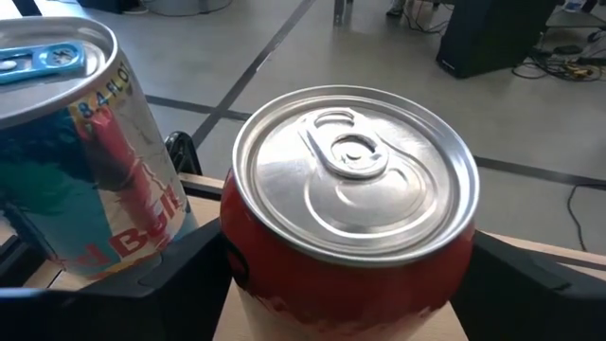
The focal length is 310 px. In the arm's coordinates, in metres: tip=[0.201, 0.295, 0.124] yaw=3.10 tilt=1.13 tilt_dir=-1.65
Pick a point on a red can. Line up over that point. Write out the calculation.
Red can: pixel (350, 189)
Spot straight below the gripper: (333, 227)
Error right in the picture ≈ -0.003 m
Error up in the picture ≈ -0.017 m, ignoring height (the point only appears above the landing spot because of the viewpoint)
Picture right, in the arm's axes = (cos(yaw), sin(yaw)) = (cos(3.10), sin(3.10)) = (-0.999, 0.042)
Picture up, in the arm's axes = (-sin(yaw), cos(yaw)) = (-0.042, -0.999)
Move = error right × picture right + error up × picture up = -0.003 × (-0.999, 0.042) + (-0.017) × (-0.042, -0.999) = (0.004, 0.017) m
Goal = tip + move = (0.201, 0.295) + (0.004, 0.017) = (0.205, 0.312) m
Length of the move = √(0.004² + 0.017²) = 0.017 m
Lined up already (within 0.02 m)? 0.017 < 0.02, so yes
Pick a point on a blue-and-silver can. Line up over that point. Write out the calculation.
Blue-and-silver can: pixel (85, 151)
Spot straight below the gripper: (333, 227)
Error right in the picture ≈ -0.069 m
Error up in the picture ≈ -0.005 m, ignoring height (the point only appears above the landing spot because of the viewpoint)
Picture right, in the arm's axes = (cos(yaw), sin(yaw)) = (cos(3.10), sin(3.10)) = (-0.999, 0.042)
Picture up, in the arm's axes = (-sin(yaw), cos(yaw)) = (-0.042, -0.999)
Move = error right × picture right + error up × picture up = -0.069 × (-0.999, 0.042) + (-0.005) × (-0.042, -0.999) = (0.069, 0.002) m
Goal = tip + move = (0.201, 0.295) + (0.069, 0.002) = (0.270, 0.297) m
Length of the move = √(0.069² + 0.002²) = 0.069 m
Lined up already (within 0.02 m)? 0.069 ≥ 0.02, so no
